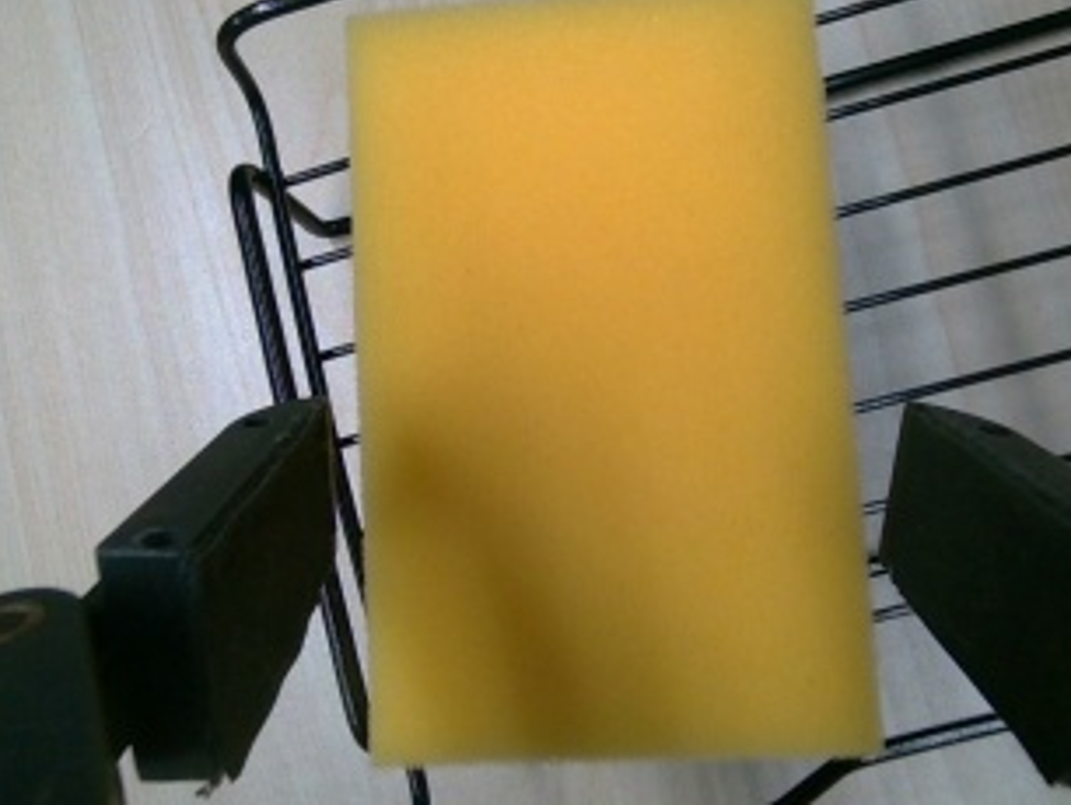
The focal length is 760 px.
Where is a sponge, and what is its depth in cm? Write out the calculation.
Pixel: (607, 369)
Opposite edges: (361, 401), (845, 358)
Size in the image = √((845 − 361)² + (401 − 358)²) = 486 px
Physical size ≈ 6.6 cm
Distance from the camera = focal length × physical size / size in the image = 760 × 6.6 / 486 = 10.3 cm
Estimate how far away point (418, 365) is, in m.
0.106
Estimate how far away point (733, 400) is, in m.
0.102
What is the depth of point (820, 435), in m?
0.101
